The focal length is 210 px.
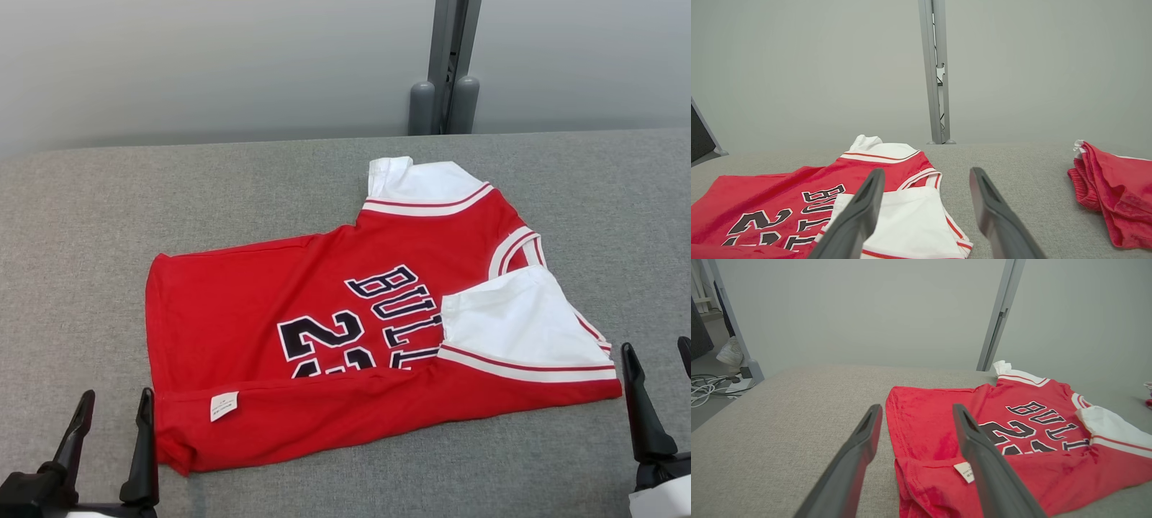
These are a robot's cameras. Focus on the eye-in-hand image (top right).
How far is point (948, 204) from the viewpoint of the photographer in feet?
0.880

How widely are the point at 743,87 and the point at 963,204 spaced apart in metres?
0.957

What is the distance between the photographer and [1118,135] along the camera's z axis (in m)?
0.674

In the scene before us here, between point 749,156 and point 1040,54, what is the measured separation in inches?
33.30

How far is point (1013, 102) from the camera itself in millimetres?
696

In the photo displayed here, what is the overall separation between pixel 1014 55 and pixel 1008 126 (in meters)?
0.224

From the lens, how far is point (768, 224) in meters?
0.259

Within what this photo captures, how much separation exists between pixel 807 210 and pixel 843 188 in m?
0.055

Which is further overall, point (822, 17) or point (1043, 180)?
point (822, 17)

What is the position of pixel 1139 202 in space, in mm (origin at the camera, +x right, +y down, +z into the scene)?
(215, 70, 191)

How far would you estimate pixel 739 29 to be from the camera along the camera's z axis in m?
0.739

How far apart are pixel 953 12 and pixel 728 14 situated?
0.745 metres

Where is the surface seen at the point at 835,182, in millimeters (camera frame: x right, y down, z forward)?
(-137, 85, 328)

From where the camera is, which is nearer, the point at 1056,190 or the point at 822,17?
the point at 1056,190

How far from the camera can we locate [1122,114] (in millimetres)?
649

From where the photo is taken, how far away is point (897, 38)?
68.1cm

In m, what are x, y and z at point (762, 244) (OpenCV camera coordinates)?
(-0.190, 0.136, 0.233)

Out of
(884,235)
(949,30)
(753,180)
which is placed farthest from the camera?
(949,30)

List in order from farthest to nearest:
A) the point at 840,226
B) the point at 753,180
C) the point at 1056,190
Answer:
the point at 753,180 → the point at 1056,190 → the point at 840,226

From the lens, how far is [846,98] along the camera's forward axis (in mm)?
774

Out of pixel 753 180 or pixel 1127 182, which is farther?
pixel 753 180

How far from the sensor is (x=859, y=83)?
2.453 feet

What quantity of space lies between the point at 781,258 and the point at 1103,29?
85.2 centimetres
